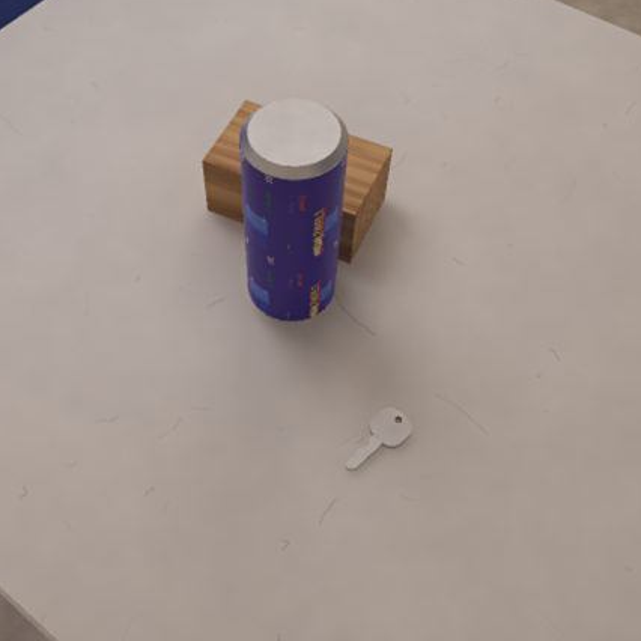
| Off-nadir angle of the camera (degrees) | 32 deg |
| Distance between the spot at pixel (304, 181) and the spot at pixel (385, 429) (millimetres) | 149 millimetres |
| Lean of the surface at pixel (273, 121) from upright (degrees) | 90 deg |
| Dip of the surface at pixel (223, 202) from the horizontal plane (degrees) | 90 deg |
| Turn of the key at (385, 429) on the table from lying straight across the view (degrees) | 44 deg |
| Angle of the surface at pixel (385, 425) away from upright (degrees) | 90 deg |
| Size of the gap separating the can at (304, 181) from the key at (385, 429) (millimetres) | 70 millimetres |
